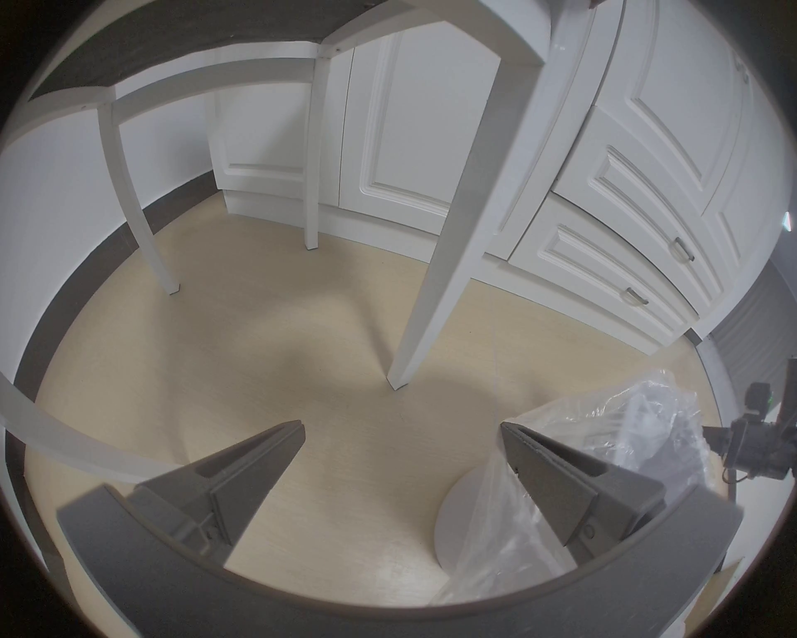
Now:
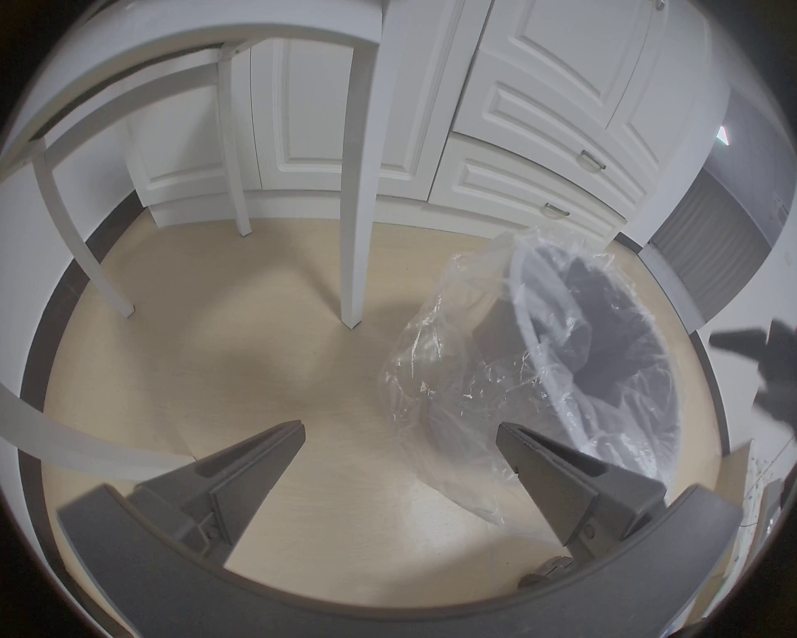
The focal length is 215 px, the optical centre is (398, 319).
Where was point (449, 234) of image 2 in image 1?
[520, 300]
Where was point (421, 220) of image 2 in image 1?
[495, 278]
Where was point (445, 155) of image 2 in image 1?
[538, 215]
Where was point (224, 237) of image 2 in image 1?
[288, 244]
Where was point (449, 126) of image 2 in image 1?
[551, 185]
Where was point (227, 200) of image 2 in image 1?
[301, 207]
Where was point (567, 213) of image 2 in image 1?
[645, 302]
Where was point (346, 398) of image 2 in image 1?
[368, 467]
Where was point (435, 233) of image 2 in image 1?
[506, 295]
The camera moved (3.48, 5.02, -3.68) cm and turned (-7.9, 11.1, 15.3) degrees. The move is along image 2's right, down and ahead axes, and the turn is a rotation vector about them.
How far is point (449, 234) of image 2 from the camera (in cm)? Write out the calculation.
Match in image 1: (520, 300)
Lens distortion: too large to triangulate
Depth by eye ≈ 58.0 cm
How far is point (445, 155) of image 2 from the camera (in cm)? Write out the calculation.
Match in image 1: (538, 215)
Lens distortion: too large to triangulate
Depth by eye ≈ 39.5 cm
